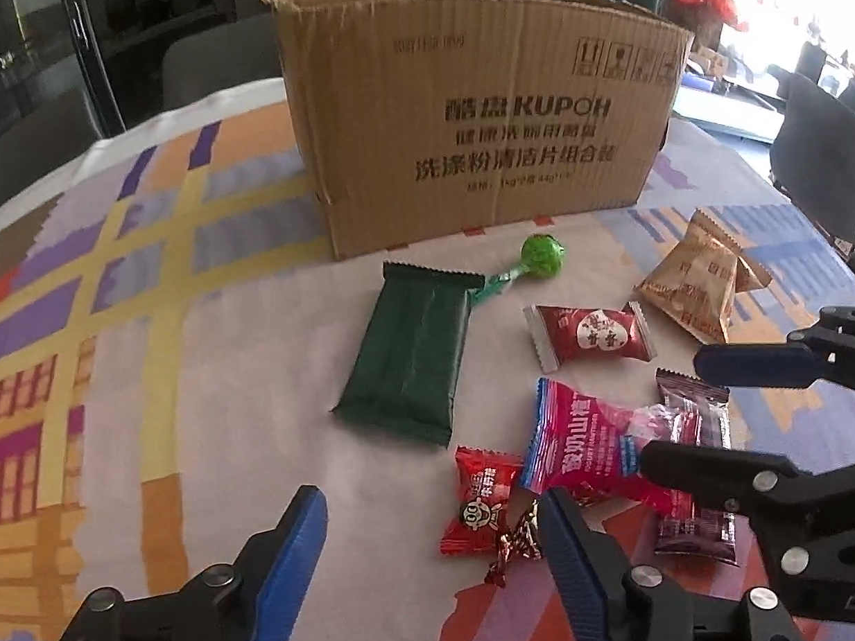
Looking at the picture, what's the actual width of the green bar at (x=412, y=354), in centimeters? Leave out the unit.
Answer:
4.6
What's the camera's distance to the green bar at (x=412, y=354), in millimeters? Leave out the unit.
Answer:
193
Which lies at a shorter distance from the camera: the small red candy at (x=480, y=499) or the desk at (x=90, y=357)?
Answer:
small red candy
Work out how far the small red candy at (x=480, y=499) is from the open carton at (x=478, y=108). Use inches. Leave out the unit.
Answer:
7.1
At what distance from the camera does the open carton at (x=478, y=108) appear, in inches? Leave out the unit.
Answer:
7.0
